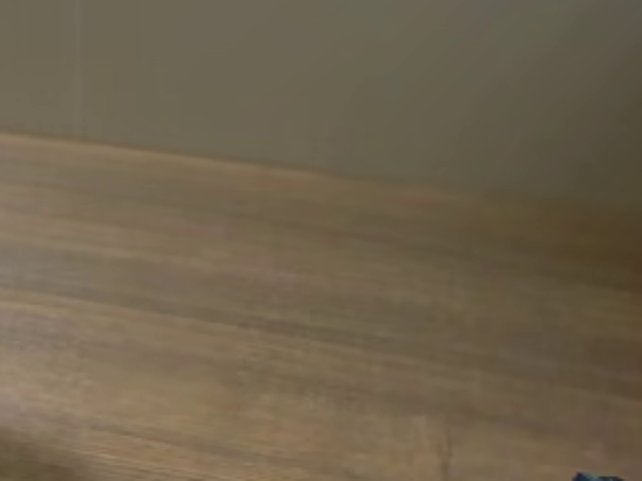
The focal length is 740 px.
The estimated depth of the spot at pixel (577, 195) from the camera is 0.616 m.
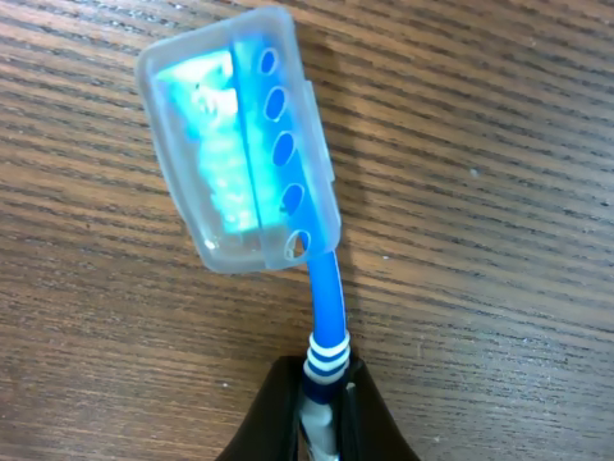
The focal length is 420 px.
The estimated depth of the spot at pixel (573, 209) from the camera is 0.078 m.
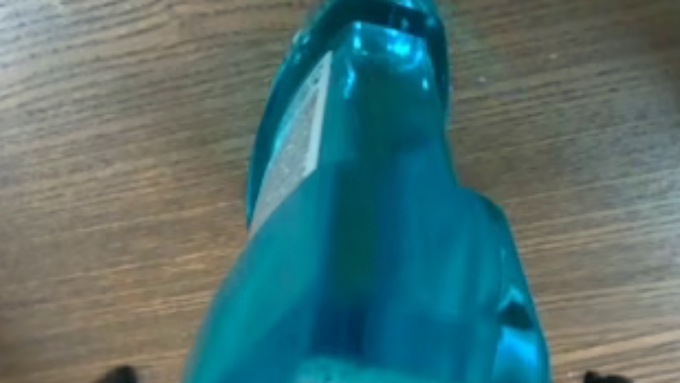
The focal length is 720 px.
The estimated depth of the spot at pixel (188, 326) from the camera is 0.221 m.
